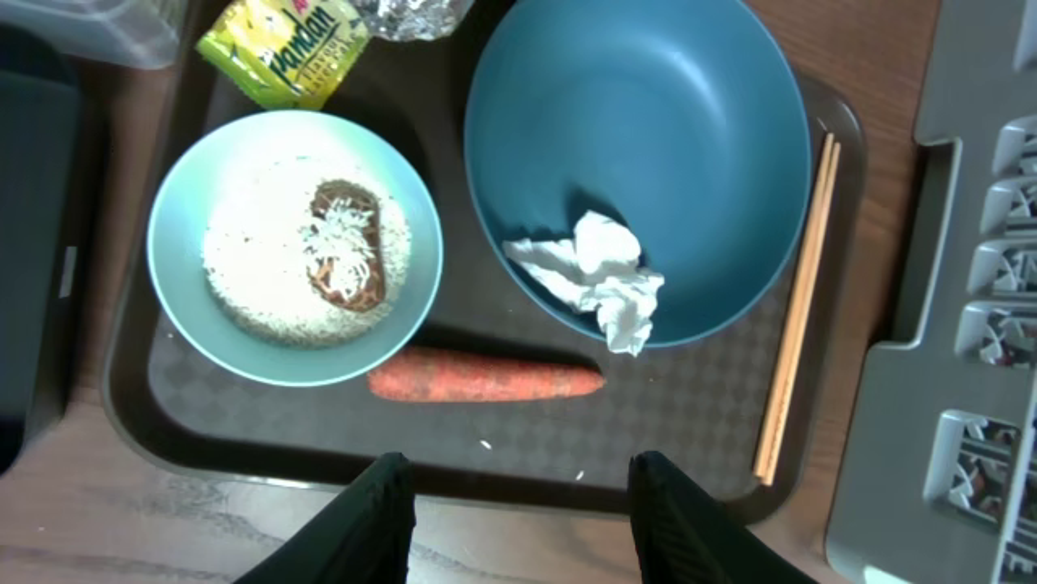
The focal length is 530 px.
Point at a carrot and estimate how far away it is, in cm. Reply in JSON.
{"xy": [430, 375], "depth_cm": 26.5}
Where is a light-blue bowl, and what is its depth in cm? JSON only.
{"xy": [289, 135], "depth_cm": 24.0}
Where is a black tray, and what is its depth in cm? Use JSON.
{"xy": [538, 453], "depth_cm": 31.4}
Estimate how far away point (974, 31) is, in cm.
36.6
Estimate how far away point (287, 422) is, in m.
0.274
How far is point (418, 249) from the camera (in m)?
0.264
